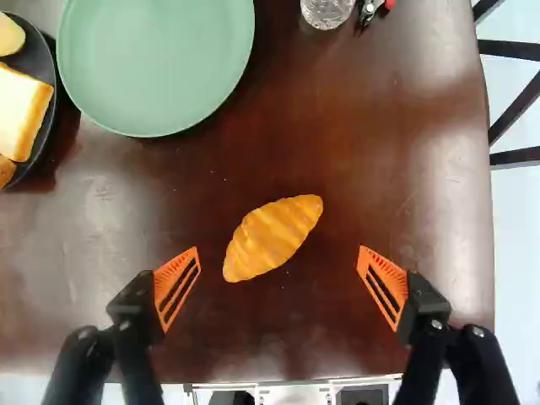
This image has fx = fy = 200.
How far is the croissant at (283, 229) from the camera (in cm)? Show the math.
Physical size ≈ 11.8 cm
Endpoints: (225, 257), (321, 212)
Size in the image = √((321 - 225)² + (257 - 212)²) = 106 px
Depth = focal length · physical size / size in the image = 200 · 11.8 / 106 = 22.3 cm
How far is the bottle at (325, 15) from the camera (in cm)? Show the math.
Physical size ≈ 5.1 cm
Endpoints: (303, 15), (348, 15)
Size in the image = 348 - 303 = 45 px
Depth = focal length · physical size / size in the image = 200 · 5.1 / 45 = 22.7 cm
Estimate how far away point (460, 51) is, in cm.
22.5
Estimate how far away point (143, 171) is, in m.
0.254
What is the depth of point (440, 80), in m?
0.228
